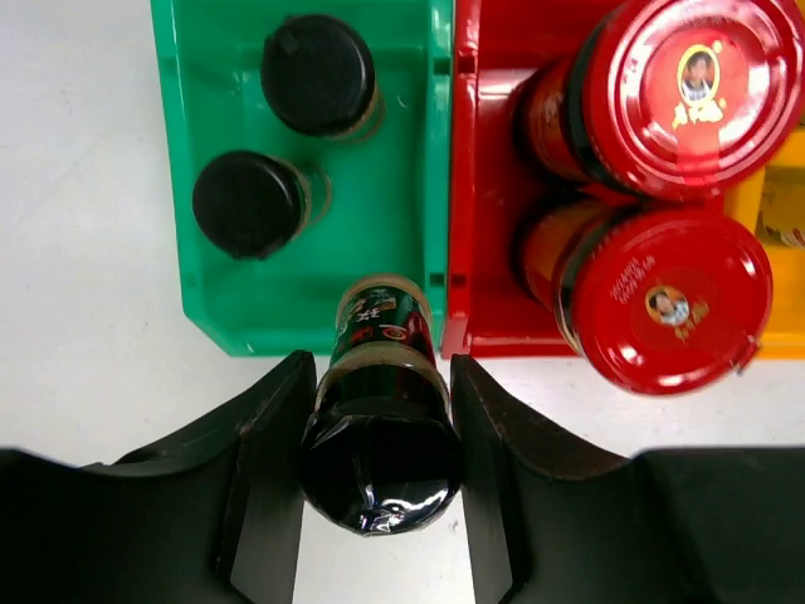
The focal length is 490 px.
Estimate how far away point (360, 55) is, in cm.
16.9
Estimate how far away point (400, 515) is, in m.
0.121
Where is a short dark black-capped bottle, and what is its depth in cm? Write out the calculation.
Position in the image: (381, 447)
Opposite edges: (316, 404), (448, 404)
Span in the image = 448 - 316 = 132 px
True span ~ 3.5 cm
Depth = focal length * true span / span in the image = 490 * 3.5 / 132 = 13.0 cm
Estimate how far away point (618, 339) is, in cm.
16.3
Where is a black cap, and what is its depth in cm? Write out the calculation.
Position in the image: (317, 69)
Opposite edges: (262, 75), (375, 75)
Span in the image = 375 - 262 = 113 px
True span ~ 4.0 cm
Depth = focal length * true span / span in the image = 490 * 4.0 / 113 = 17.3 cm
